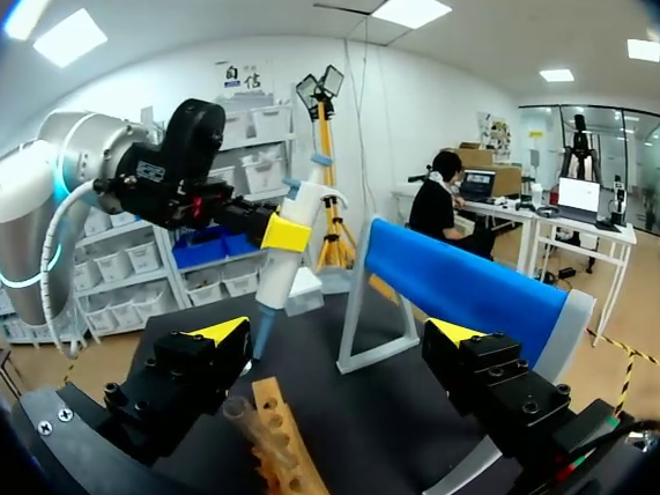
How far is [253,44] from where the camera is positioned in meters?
1.751

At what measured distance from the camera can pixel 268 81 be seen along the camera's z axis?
1.951m

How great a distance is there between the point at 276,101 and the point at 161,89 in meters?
1.221

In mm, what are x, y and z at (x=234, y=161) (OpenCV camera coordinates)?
(-859, -754, 1956)

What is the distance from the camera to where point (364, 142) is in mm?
2518

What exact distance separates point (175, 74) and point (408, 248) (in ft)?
8.659

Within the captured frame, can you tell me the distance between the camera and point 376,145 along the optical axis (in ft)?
8.446

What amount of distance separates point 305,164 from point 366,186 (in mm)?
755

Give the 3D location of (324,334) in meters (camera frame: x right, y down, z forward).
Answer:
(-0.014, 0.191, 0.510)

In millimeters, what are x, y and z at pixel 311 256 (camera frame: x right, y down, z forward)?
(-159, 74, 2098)

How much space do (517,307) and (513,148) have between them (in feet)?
18.338

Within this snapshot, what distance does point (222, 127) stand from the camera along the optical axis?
0.199 m

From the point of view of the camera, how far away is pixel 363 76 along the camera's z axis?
7.510ft

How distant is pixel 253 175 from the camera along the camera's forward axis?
168.3 centimetres

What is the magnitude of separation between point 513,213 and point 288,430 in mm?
1665

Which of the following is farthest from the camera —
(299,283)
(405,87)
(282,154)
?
(405,87)

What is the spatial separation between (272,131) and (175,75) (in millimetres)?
1314

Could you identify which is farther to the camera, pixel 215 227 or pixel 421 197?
pixel 215 227

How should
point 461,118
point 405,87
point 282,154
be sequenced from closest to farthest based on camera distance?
1. point 282,154
2. point 405,87
3. point 461,118

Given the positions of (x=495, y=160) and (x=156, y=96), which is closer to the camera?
(x=156, y=96)

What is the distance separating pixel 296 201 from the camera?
20.1 centimetres

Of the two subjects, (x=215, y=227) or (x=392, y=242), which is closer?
(x=392, y=242)

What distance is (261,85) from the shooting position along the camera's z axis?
193.8cm
